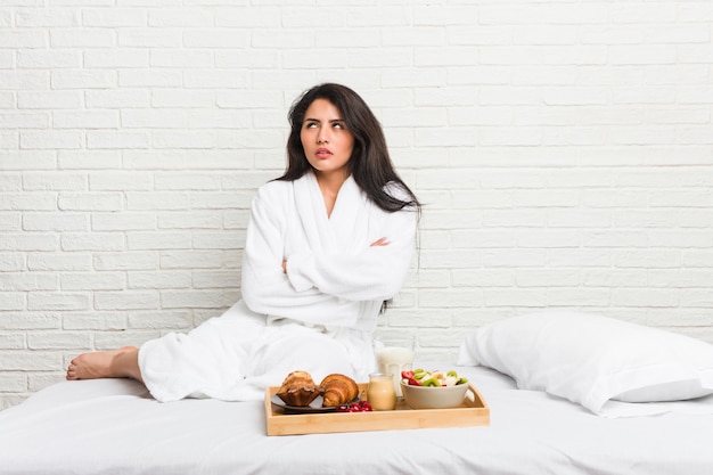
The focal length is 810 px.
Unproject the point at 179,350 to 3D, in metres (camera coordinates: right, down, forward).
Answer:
(-0.53, 0.34, 2.46)

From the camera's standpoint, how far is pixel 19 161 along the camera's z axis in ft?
11.1

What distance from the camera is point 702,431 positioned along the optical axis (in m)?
1.91

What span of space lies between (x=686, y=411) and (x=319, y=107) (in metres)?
1.60

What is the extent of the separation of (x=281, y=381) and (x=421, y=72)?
1587 mm

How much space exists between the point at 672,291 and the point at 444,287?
965mm

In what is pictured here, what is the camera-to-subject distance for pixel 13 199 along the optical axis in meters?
3.40

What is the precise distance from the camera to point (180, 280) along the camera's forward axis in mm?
3428

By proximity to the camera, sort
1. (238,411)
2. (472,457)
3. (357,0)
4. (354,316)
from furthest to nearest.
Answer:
(357,0), (354,316), (238,411), (472,457)

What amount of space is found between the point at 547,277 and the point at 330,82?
48.2 inches

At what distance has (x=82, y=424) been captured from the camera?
2010 millimetres

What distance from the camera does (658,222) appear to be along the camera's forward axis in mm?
3439

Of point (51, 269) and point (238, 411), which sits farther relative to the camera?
point (51, 269)

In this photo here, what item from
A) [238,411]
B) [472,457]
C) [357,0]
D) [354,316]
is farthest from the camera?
[357,0]

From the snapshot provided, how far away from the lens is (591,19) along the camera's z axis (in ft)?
11.2

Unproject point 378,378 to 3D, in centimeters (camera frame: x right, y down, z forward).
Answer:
(6, 36, 209)

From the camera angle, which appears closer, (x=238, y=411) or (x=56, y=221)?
(x=238, y=411)

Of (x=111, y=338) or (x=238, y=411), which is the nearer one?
(x=238, y=411)

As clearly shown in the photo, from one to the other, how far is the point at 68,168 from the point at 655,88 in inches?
97.8

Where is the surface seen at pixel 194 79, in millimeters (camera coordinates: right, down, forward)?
(-676, -660, 3391)

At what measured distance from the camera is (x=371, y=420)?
6.37 feet

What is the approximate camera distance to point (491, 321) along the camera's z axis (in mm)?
3463

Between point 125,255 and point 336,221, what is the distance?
1.08m
